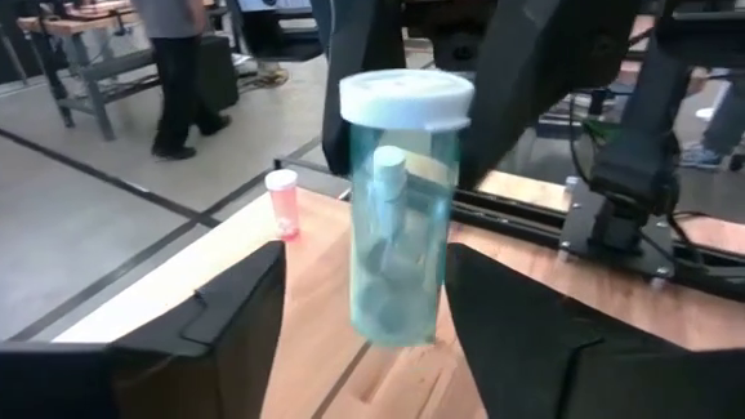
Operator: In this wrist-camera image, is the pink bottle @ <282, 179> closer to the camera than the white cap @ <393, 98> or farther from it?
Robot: Farther
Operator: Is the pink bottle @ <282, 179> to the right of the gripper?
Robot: No
